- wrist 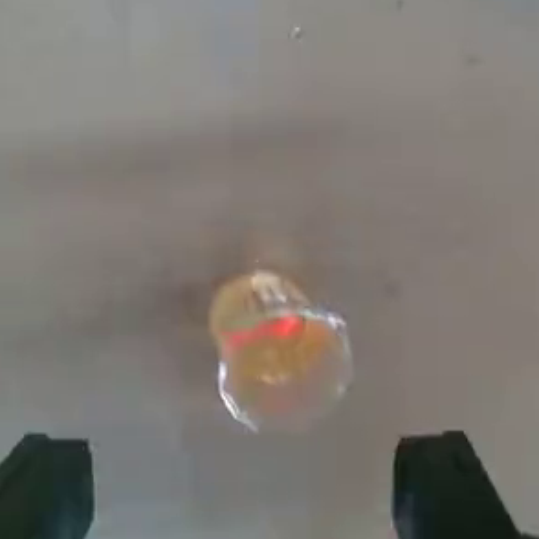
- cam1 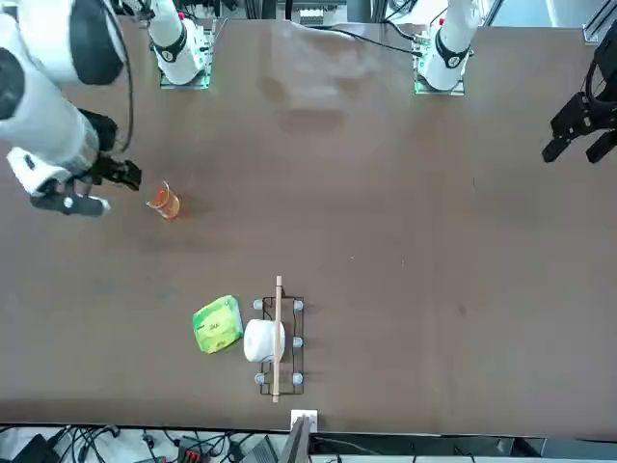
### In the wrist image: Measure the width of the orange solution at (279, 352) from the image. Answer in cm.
7.8 centimeters or so.

